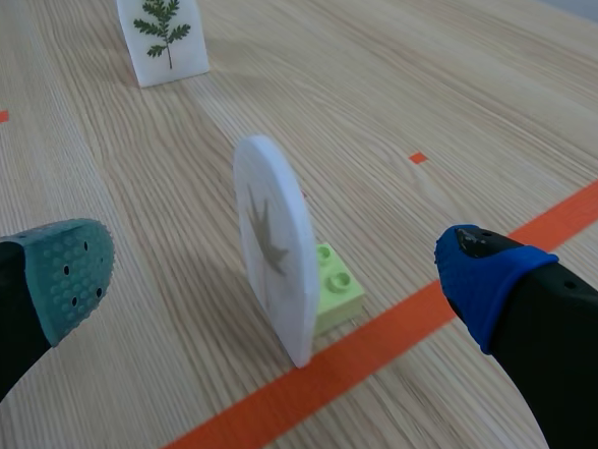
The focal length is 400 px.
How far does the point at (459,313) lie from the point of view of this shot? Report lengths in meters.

0.101 meters

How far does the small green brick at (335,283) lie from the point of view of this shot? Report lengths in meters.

0.170 meters

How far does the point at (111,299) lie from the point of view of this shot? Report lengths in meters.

0.190 meters

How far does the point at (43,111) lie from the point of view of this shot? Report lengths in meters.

0.296 meters

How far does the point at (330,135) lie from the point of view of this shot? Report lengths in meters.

0.270 meters

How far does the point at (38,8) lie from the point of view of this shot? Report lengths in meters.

0.425 meters

